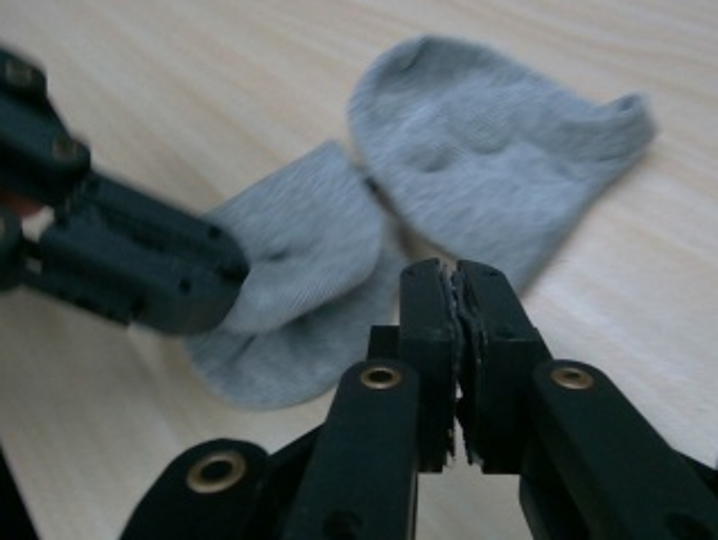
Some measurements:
The grey fabric at (491, 152) — how wide is it in reality? In centimetres, please. 9.2 centimeters
How far away does the grey fabric at (491, 152) sit from the point where this was shot? In centimetres, please. 17.2 centimeters
